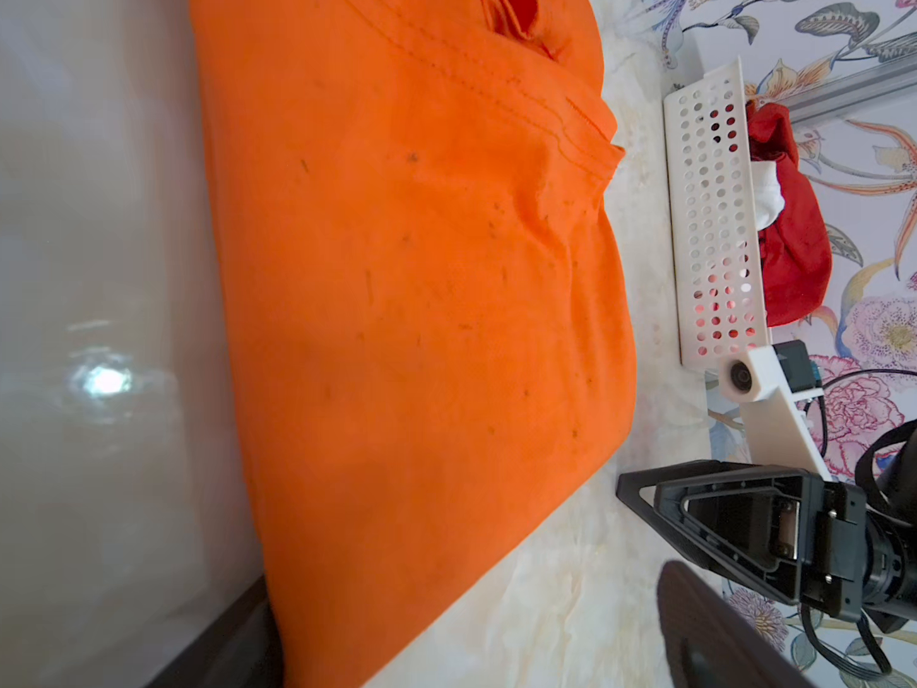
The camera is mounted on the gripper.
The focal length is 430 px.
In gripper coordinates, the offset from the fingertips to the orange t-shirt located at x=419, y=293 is 2 centimeters left, 5 centimeters up and 4 centimeters forward.
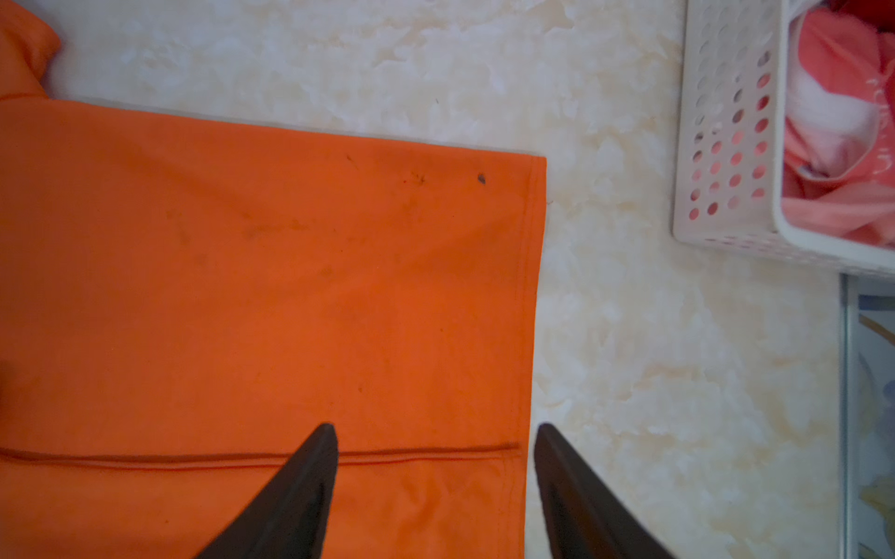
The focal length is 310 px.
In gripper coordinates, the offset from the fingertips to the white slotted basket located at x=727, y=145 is 20 centimeters right, 6 centimeters up and 17 centimeters forward.
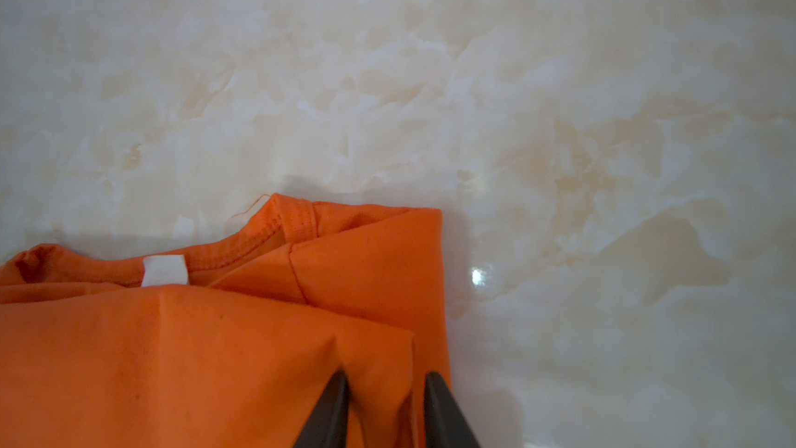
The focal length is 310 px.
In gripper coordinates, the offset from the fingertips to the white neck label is 10 centimeters left, 1 centimeter up and 5 centimeters forward.
